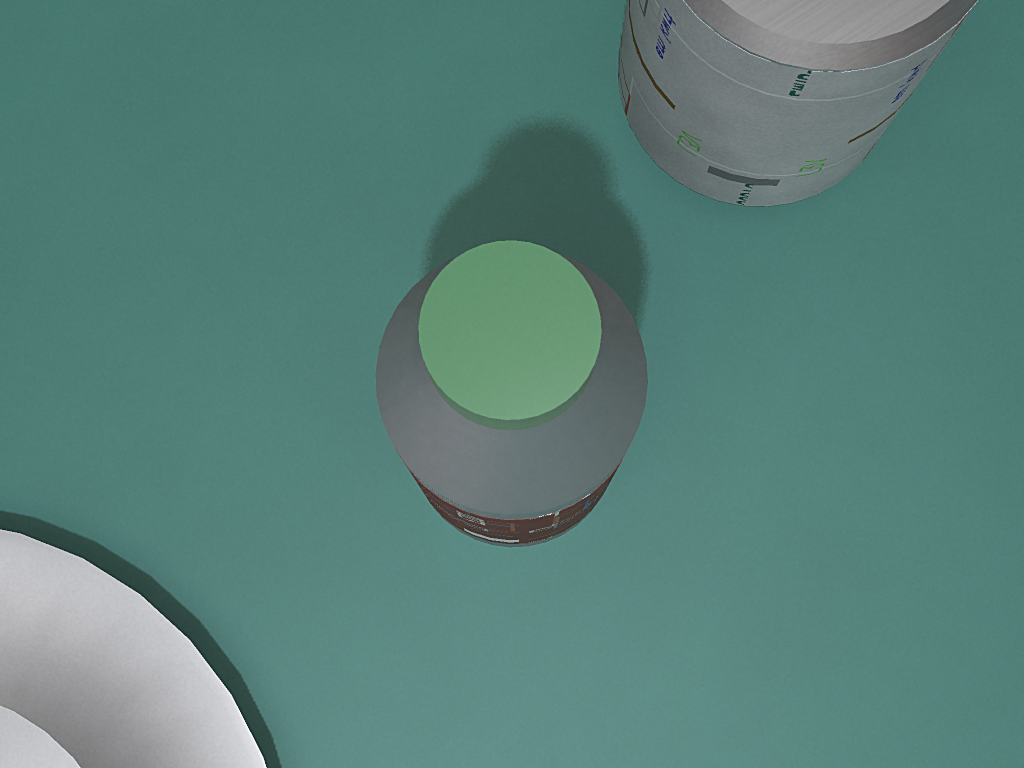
<question>Guess how far the bottle at column 512, row 390 is from the lens. (Unit: cm)</question>
<answer>About 26.0 cm.</answer>
<question>Guess how far the point at column 231, row 289 is from the lens. (Unit: cm)</question>
<answer>About 42.3 cm.</answer>
<question>What distance separates the point at column 502, row 23 from the camera, in cm?</question>
<answer>About 43.5 cm.</answer>
<question>Give me the depth of the point at column 686, row 166. (Unit: cm)</question>
<answer>About 40.8 cm.</answer>
<question>What's the range from the camera to the point at column 366, row 81, in cm?</question>
<answer>About 43.3 cm.</answer>
